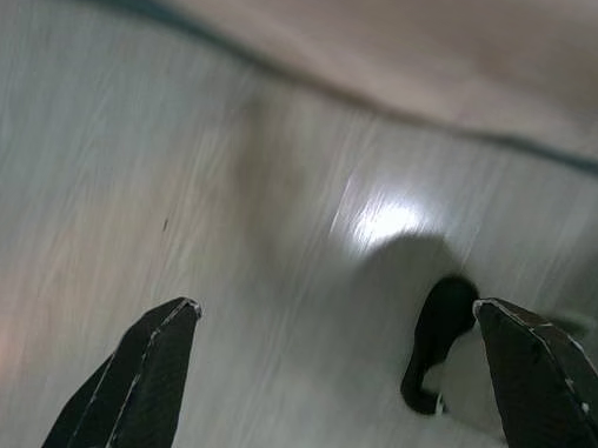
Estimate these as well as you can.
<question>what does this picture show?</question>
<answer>a blurry view down past two dark gripper fingers at a pale, shiny floor, with a black and whitish object at the lower right and something beige along the top.</answer>
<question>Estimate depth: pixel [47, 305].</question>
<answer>Roughly 728 mm</answer>
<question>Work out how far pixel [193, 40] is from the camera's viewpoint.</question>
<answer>Roughly 690 mm</answer>
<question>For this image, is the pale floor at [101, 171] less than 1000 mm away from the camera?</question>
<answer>Yes</answer>
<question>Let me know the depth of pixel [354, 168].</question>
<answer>Roughly 655 mm</answer>
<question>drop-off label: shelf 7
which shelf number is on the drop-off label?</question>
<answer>the label says shelf 7.</answer>
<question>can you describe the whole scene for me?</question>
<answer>the camera looks down at a pale greyish floor with a faint streaky grain and a bright light reflection on it. two dark gripper fingers poke in from the bottom corners, and a black and whitish object sits by the right one. along the top there's a blurry beige shape with a dark teal edge.</answer>
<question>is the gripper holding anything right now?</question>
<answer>nothing between its open fingers</answer>
